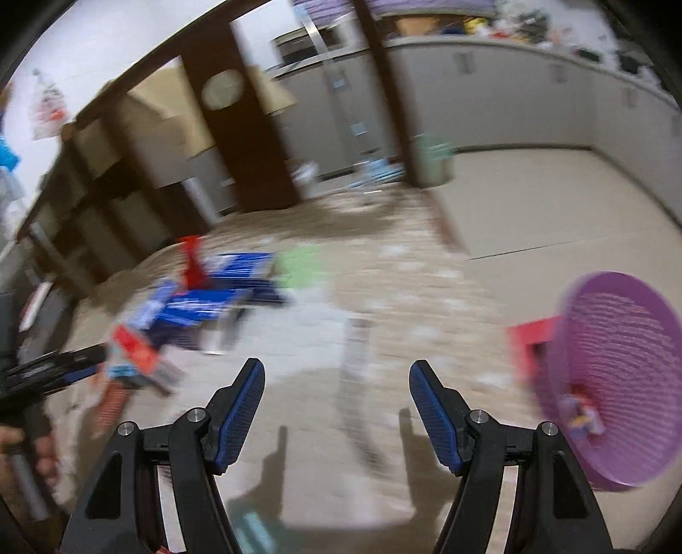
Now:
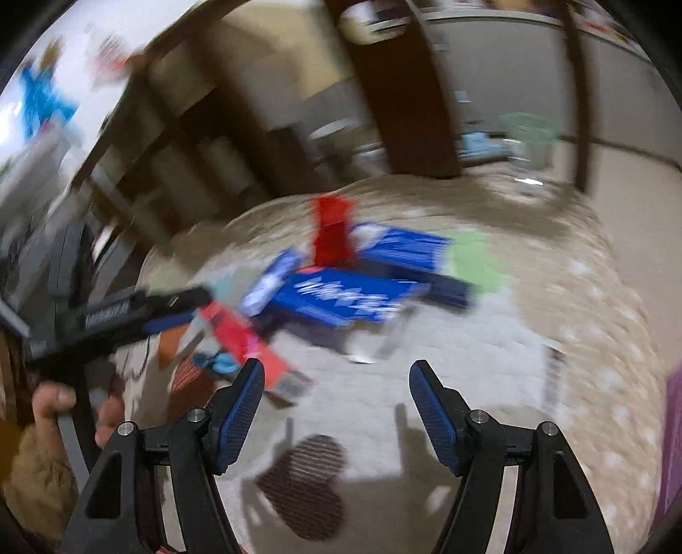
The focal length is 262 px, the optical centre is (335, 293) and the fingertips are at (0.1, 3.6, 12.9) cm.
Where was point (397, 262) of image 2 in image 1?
[230, 276]
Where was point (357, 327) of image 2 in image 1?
[202, 327]
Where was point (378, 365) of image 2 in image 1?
[227, 355]
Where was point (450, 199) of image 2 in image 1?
[294, 223]
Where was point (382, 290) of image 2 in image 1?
[220, 298]
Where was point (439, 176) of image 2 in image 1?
[283, 207]
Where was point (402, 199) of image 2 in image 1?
[258, 231]
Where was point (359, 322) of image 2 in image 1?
[203, 322]
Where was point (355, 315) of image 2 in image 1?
[199, 317]
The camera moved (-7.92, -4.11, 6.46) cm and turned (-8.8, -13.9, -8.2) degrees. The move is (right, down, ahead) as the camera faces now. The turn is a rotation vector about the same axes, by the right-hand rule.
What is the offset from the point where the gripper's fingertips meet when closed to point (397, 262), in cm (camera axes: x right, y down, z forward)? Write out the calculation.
Match in image 1: (230, 276)
Lens distortion: too large to triangulate
Depth ~ 18.5 cm
Right of the camera = (x - centre x) * depth / focal length = (397 - 335) * 18.5 / 262 = 4.4 cm
Down from the camera = (y - centre y) * depth / focal length = (262 - 293) * 18.5 / 262 = -2.2 cm
From the fingertips = (right, down, depth) - fingertips = (4.4, -2.2, 18.5) - (0.1, 3.6, 12.9) = (4.3, -5.8, 5.6) cm
Between the fingers? no
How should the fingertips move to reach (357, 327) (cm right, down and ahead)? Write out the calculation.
Match in image 1: (202, 327)
Lens distortion: too large to triangulate
Depth ~ 20.3 cm
Right of the camera = (x - centre x) * depth / focal length = (357 - 335) * 20.3 / 262 = 1.7 cm
Down from the camera = (y - centre y) * depth / focal length = (327 - 293) * 20.3 / 262 = 2.6 cm
From the fingertips = (right, down, depth) - fingertips = (1.7, 2.6, 20.3) - (0.1, 3.6, 12.9) = (1.6, -1.0, 7.4) cm
Between the fingers? no
